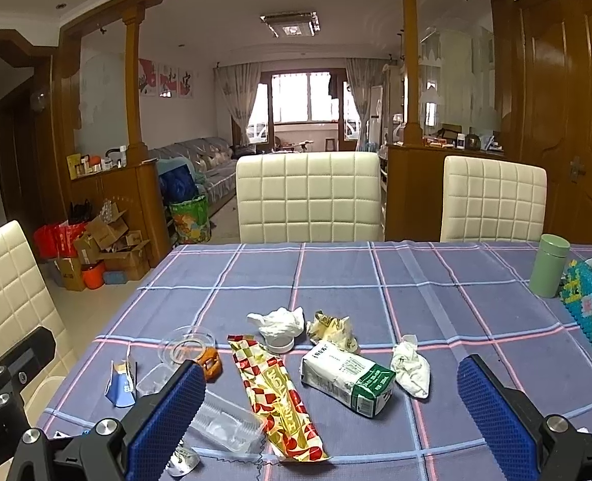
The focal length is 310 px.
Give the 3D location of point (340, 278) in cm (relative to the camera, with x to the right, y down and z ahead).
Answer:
(8.4, 7.1, 58.1)

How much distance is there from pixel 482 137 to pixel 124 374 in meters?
2.48

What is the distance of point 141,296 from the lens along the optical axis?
1.829ft

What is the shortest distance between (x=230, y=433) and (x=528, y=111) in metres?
2.34

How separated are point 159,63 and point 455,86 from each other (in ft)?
12.05

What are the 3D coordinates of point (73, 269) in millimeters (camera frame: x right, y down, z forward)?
(-1847, 182, 2097)

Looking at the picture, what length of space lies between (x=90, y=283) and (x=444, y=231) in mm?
2528

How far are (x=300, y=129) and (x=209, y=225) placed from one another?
3.29 m

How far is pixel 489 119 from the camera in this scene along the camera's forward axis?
197.6 centimetres

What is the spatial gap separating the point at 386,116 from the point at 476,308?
5.23 metres

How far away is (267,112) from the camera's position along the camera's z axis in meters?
5.45

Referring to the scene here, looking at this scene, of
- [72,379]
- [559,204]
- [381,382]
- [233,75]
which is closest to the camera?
[381,382]

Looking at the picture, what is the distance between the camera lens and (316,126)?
5.50 m

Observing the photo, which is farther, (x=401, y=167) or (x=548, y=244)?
(x=401, y=167)

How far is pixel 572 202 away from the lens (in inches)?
46.95

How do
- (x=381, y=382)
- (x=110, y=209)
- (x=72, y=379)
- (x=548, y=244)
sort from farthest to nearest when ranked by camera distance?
(x=110, y=209) → (x=548, y=244) → (x=72, y=379) → (x=381, y=382)

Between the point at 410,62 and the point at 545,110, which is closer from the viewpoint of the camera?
the point at 545,110

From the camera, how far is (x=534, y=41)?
128.7cm

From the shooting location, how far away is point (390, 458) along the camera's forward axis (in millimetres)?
239

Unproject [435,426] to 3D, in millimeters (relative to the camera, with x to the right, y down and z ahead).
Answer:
(146, 197, 265)

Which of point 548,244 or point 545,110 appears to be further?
point 545,110

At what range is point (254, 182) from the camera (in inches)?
33.21

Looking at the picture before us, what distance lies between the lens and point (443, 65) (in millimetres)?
2165
